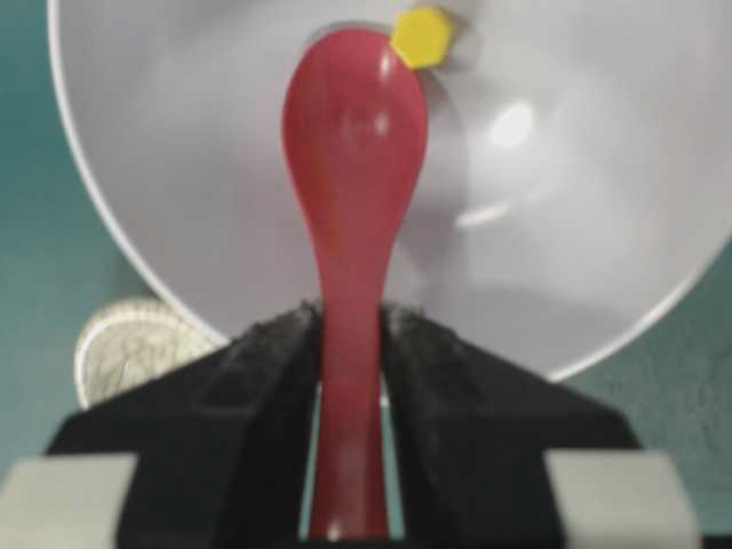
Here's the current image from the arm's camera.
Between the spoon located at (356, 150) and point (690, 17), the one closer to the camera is point (690, 17).
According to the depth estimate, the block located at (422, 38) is 18.8cm from the camera.
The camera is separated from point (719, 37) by 14.9cm.
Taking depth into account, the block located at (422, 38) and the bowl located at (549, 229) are 5.8cm apart.
